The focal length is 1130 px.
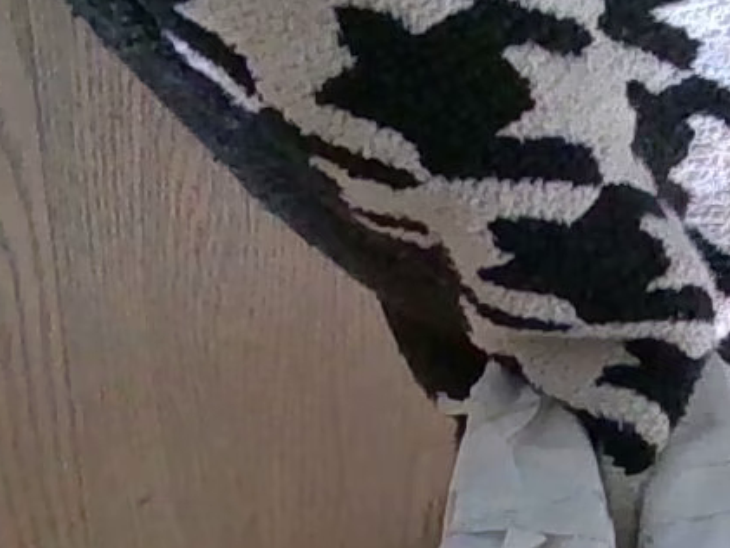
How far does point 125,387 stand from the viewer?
0.385m

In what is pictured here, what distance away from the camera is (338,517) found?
1.530 ft

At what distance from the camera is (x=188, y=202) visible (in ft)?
1.226

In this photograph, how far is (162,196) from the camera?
367 millimetres

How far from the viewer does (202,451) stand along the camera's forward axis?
1.354 ft

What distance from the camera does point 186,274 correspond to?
15.10 inches

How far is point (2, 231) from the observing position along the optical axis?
0.342m

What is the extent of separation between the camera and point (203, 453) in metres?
0.414
